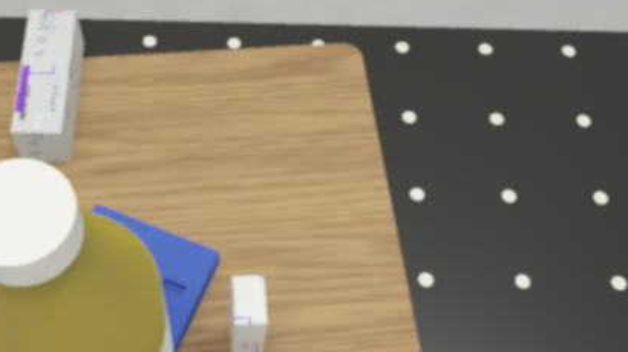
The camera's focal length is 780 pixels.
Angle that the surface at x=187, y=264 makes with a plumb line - 90°
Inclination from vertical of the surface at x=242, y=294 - 88°
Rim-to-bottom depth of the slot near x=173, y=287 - 0.4 cm
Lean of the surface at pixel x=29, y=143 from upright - 0°
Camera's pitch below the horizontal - 59°
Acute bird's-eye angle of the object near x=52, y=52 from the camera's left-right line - 88°
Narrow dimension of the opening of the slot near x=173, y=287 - 0.6 cm
